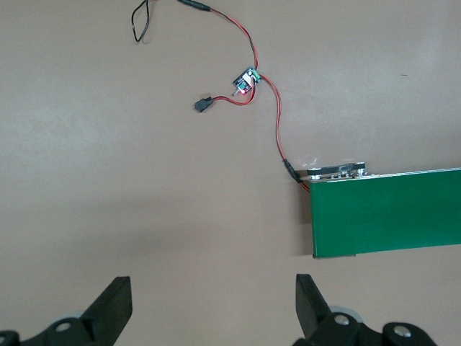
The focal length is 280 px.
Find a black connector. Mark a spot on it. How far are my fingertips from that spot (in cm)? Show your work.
Where the fingertips would meet: at (215, 281), depth: about 16.4 cm
Black connector: at (204, 104), depth: about 56.7 cm
Forward = object depth - fingertip depth = 56.7 - 16.4 = 40.3 cm
Right of the fingertips: about -4.8 cm
Down from the fingertips: about -20.8 cm
Straight-line distance = sqrt(forward^2 + right^2 + down^2) = sqrt(40.3^2 + (-4.8)^2 + (-20.8)^2) = 45.6 cm
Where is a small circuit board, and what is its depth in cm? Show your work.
Position in the image: (250, 77)
Opposite edges: (234, 92), (256, 72)
Apparent span = sqrt((256 - 234)^2 + (92 - 72)^2) = 30 px
Real span: about 6.0 cm
Depth = focal length * real span / apparent span = 280 * 6.0 / 30 = 56.0 cm
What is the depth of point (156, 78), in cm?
57.3
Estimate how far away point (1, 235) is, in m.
0.613
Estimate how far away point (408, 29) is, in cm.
56.1
